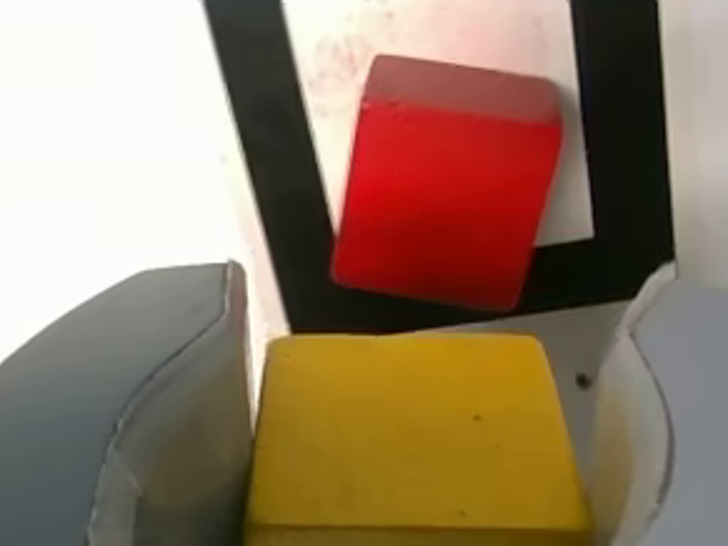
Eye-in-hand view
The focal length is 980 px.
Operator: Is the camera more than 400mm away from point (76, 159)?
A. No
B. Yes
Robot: A.
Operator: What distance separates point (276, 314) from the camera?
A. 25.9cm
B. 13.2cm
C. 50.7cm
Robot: A.
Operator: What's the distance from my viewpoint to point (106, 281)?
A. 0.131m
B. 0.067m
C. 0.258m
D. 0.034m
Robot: C.
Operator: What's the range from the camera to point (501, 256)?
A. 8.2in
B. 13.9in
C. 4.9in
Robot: A.
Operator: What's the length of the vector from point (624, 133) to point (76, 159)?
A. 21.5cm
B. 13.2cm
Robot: B.
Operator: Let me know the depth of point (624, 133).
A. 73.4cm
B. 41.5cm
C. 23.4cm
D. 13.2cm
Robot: C.
